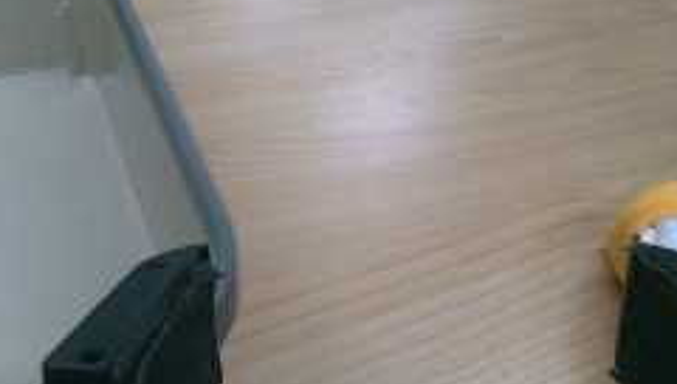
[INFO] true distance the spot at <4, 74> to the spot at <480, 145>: 256 mm.
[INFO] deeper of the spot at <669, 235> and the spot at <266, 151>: The spot at <266, 151>.
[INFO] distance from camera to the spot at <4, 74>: 332 mm.
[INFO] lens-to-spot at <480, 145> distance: 339 mm.
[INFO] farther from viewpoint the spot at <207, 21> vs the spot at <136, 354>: The spot at <207, 21>.
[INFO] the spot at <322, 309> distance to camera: 247 mm.
